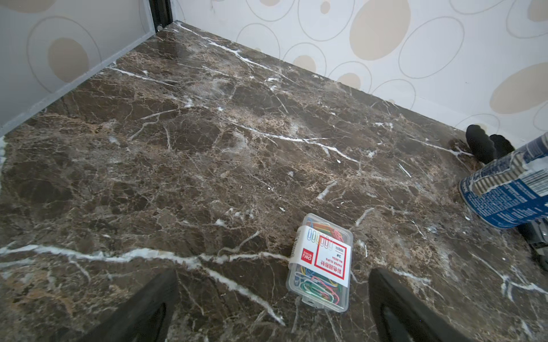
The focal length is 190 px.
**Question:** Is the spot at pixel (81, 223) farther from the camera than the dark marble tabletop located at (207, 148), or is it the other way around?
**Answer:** The dark marble tabletop located at (207, 148).

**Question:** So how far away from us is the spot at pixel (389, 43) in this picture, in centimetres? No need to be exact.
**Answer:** 39 centimetres.

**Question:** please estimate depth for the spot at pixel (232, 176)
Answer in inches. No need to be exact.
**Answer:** 9 inches.

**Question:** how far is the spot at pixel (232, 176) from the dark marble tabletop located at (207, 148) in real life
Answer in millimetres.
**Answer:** 50 millimetres.

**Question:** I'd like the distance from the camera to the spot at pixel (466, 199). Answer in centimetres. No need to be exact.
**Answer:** 30 centimetres.

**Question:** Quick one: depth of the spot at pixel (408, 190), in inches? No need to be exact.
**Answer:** 11 inches.

